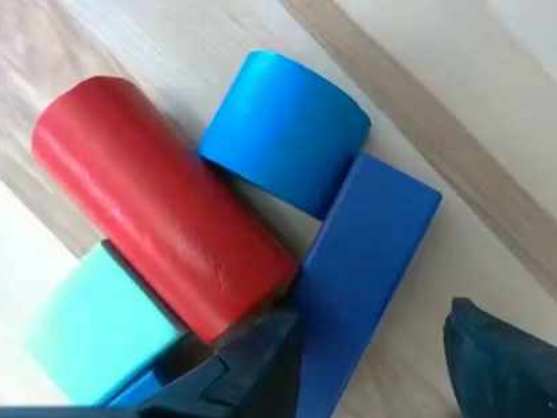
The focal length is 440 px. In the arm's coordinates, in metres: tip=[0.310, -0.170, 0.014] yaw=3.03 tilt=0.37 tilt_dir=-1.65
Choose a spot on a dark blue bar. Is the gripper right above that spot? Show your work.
Dark blue bar: at (361, 288)
Spot straight below the gripper: (371, 321)
Gap right in the picture ≈ -0.003 m
Gap up in the picture ≈ 0.009 m
Picture right, in the arm's axes = (cos(yaw), sin(yaw)) = (cos(3.03), sin(3.03)) = (-0.994, 0.111)
Picture up, in the arm's axes = (-sin(yaw), cos(yaw)) = (-0.111, -0.994)
Move = gap right × picture right + gap up × picture up = -0.003 × (-0.994, 0.111) + 0.009 × (-0.111, -0.994) = (0.002, -0.009) m
New position = tip + move = (0.310, -0.170) + (0.002, -0.009) = (0.312, -0.179) m
Length of the move = √(0.002² + (-0.009)²) = 0.009 m
Lined up (within 0.02 m)? 0.009 < 0.02, so yes
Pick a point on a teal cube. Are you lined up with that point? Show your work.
Teal cube: at (92, 329)
Spot straight below the gripper: (371, 321)
Gap right in the picture ≈ -0.063 m
Gap up in the picture ≈ 0.000 m
Picture right, in the arm's axes = (cos(yaw), sin(yaw)) = (cos(3.03), sin(3.03)) = (-0.994, 0.111)
Picture up, in the arm's axes = (-sin(yaw), cos(yaw)) = (-0.111, -0.994)
Move = gap right × picture right + gap up × picture up = -0.063 × (-0.994, 0.111) + 0.000 × (-0.111, -0.994) = (0.063, -0.007) m
New position = tip + move = (0.310, -0.170) + (0.063, -0.007) = (0.373, -0.177) m
Length of the move = √(0.063² + (-0.007)²) = 0.063 m
Lined up (within 0.02 m)? 0.063 ≥ 0.02, so no
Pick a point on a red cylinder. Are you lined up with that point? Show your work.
Red cylinder: at (159, 222)
Spot straight below the gripper: (371, 321)
Gap right in the picture ≈ -0.046 m
Gap up in the picture ≈ 0.023 m
Picture right, in the arm's axes = (cos(yaw), sin(yaw)) = (cos(3.03), sin(3.03)) = (-0.994, 0.111)
Picture up, in the arm's axes = (-sin(yaw), cos(yaw)) = (-0.111, -0.994)
Move = gap right × picture right + gap up × picture up = -0.046 × (-0.994, 0.111) + 0.023 × (-0.111, -0.994) = (0.043, -0.028) m
New position = tip + move = (0.310, -0.170) + (0.043, -0.028) = (0.353, -0.198) m
Length of the move = √(0.043² + (-0.028)²) = 0.051 m
Lined up (within 0.02 m)? 0.051 ≥ 0.02, so no
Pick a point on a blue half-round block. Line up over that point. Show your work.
Blue half-round block: at (284, 128)
Spot straight below the gripper: (371, 321)
Gap right in the picture ≈ -0.020 m
Gap up in the picture ≈ 0.045 m
Picture right, in the arm's axes = (cos(yaw), sin(yaw)) = (cos(3.03), sin(3.03)) = (-0.994, 0.111)
Picture up, in the arm's axes = (-sin(yaw), cos(yaw)) = (-0.111, -0.994)
Move = gap right × picture right + gap up × picture up = -0.020 × (-0.994, 0.111) + 0.045 × (-0.111, -0.994) = (0.015, -0.047) m
New position = tip + move = (0.310, -0.170) + (0.015, -0.047) = (0.325, -0.217) m
Length of the move = √(0.015² + (-0.047)²) = 0.049 m
Lined up to begin with (within 0.02 m)? 0.049 ≥ 0.02, so no
